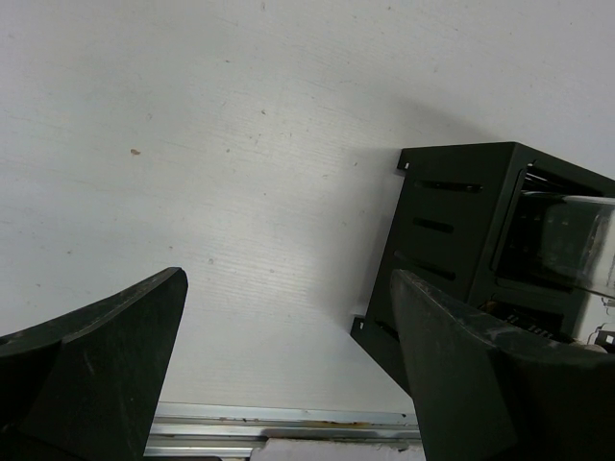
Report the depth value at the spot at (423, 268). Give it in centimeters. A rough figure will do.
The spot at (423, 268) is at a depth of 29 cm.
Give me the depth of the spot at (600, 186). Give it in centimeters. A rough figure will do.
Along the camera's viewing axis, the spot at (600, 186) is 26 cm out.
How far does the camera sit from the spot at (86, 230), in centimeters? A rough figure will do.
In camera coordinates, the spot at (86, 230) has a depth of 29 cm.
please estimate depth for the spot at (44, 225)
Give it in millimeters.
Measured from the camera, the spot at (44, 225) is 281 mm away.
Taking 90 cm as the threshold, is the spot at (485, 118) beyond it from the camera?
no
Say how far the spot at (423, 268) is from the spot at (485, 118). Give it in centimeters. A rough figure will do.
Straight-line distance, the spot at (423, 268) to the spot at (485, 118): 19 cm.
